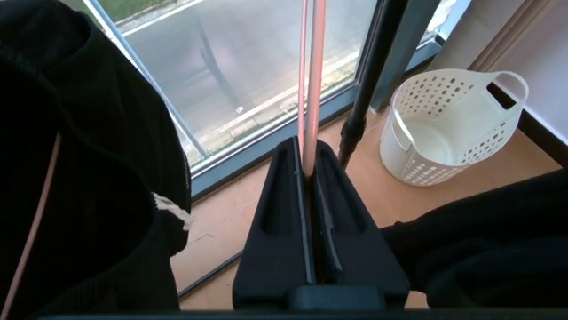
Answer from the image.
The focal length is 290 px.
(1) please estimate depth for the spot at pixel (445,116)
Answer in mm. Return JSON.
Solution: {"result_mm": 1247}
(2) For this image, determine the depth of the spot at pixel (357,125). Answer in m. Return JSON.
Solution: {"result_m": 0.411}
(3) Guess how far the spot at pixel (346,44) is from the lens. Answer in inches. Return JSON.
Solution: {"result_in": 47.1}
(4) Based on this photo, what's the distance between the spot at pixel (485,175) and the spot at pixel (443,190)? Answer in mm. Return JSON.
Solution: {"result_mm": 201}
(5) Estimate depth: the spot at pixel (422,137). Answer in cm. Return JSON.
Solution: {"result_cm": 130.3}
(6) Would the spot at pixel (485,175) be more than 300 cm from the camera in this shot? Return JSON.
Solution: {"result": false}
